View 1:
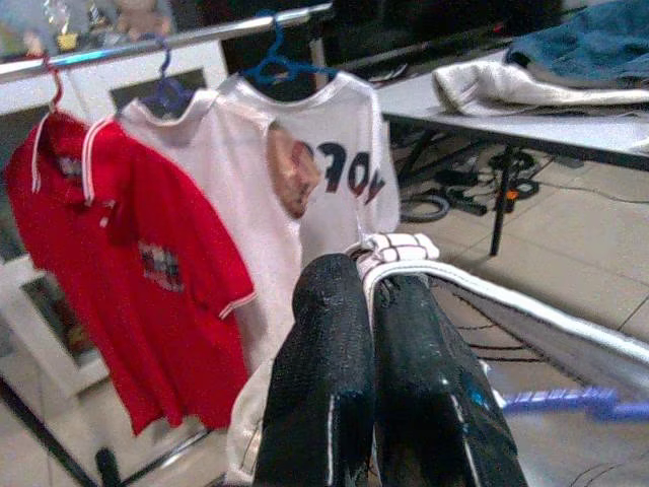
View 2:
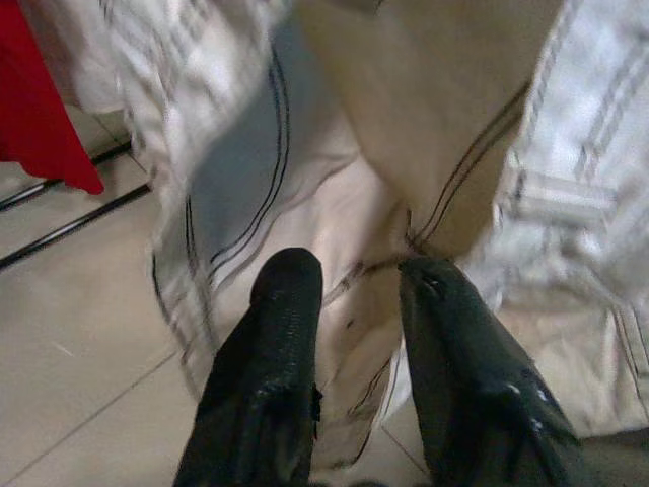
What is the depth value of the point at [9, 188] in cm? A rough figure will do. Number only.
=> 90
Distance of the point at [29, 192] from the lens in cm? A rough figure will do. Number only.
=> 90
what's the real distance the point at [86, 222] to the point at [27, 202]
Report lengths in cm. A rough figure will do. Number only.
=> 15
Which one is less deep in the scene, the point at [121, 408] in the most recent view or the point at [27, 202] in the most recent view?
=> point at [121, 408] in the most recent view
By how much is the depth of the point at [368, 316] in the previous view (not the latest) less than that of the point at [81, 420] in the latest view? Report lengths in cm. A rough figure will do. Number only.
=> 62
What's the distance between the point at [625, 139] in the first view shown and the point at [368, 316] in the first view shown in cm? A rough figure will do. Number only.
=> 63
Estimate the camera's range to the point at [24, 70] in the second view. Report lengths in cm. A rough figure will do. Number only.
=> 55
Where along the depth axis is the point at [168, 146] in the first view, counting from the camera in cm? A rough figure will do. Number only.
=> 64
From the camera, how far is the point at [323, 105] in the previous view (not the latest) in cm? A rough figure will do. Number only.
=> 72
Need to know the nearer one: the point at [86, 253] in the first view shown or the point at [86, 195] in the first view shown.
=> point at [86, 195] in the first view shown
